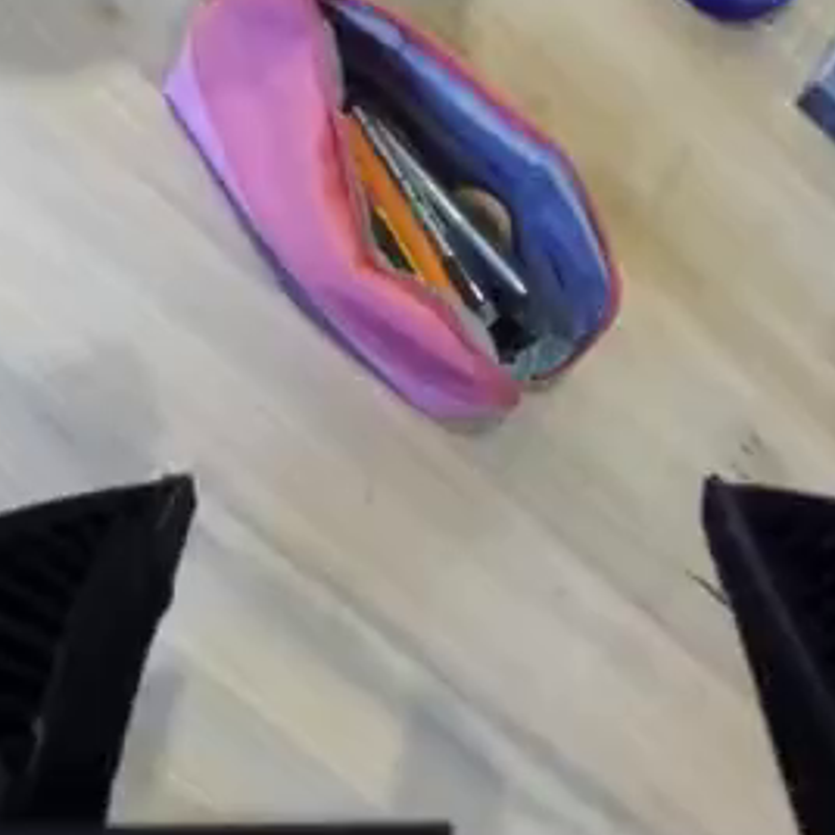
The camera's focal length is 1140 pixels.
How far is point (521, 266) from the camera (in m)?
0.514
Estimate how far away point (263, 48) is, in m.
0.470
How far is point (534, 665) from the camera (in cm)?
52.3
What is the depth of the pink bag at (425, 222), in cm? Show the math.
Actual size ≈ 22.4 cm
Edges: (195, 15), (575, 357)
Size in the image = sqrt((575 - 195)^2 + (357 - 15)^2) = 511 px
Depth = focal length * actual size / size in the image = 1140 * 22.4 / 511 = 50.0 cm
